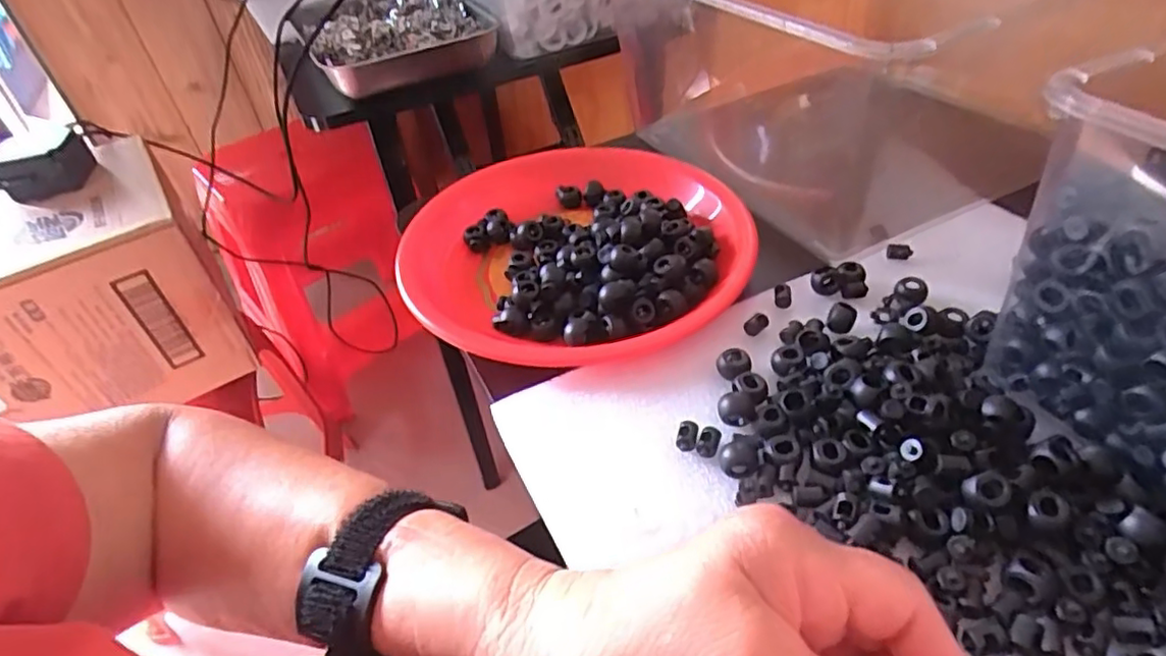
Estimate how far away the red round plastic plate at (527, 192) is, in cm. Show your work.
Opposite edges: (395, 257), (757, 257)
True size: about 24.2 cm
Size in the image = 757 - 395 = 362 px
Focal length: about 640 px
Depth = focal length * true size / size in the image = 640 * 24.2 / 362 = 42.8 cm
